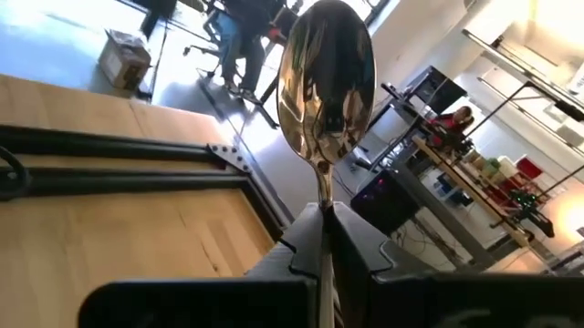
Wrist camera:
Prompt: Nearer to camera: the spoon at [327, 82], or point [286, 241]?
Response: point [286, 241]

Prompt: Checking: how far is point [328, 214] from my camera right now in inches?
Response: roughly 3.7 in

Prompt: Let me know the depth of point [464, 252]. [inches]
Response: roughly 114.6 in

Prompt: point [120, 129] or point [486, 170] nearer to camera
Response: point [120, 129]

